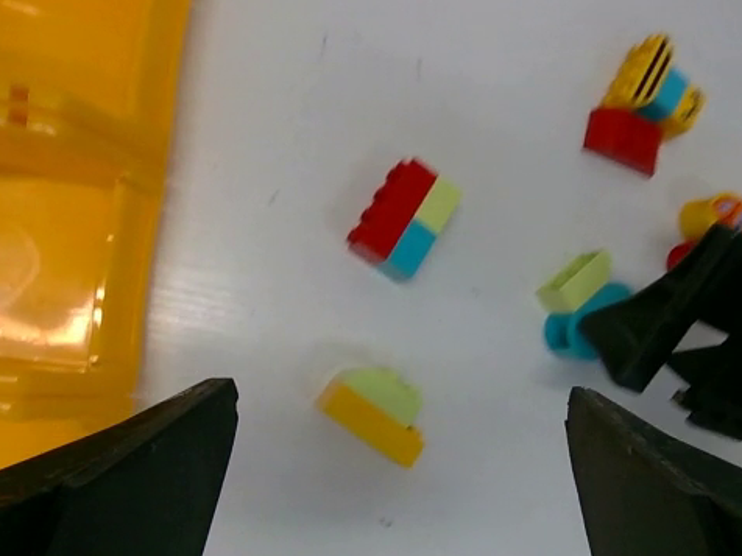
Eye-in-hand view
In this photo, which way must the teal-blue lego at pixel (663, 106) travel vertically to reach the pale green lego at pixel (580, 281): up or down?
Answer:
down
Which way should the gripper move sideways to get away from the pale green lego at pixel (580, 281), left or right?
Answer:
left
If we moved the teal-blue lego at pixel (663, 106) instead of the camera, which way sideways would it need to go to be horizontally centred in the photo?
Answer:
left
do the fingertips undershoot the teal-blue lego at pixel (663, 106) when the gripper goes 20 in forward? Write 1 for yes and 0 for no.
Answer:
0
